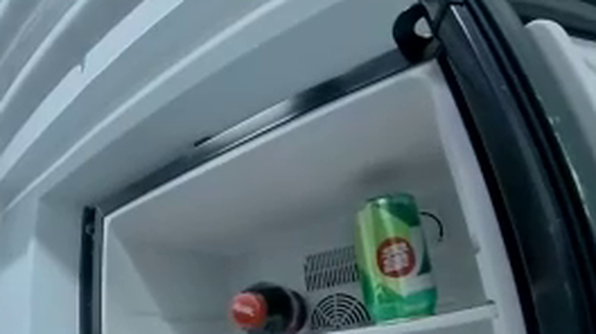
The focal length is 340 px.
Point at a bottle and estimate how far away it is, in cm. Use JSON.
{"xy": [269, 312], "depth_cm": 29.9}
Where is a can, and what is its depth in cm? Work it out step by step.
Pixel: (398, 285)
Edges: (381, 198), (405, 319)
Size in pixels = sqrt((405 - 381)^2 + (319 - 198)^2) = 123 px
Real size: about 10.5 cm
Depth = focal length * real size / size in pixels = 340 * 10.5 / 123 = 29.0 cm
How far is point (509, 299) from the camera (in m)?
0.155
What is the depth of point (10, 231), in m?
1.689
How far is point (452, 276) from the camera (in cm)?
34.8
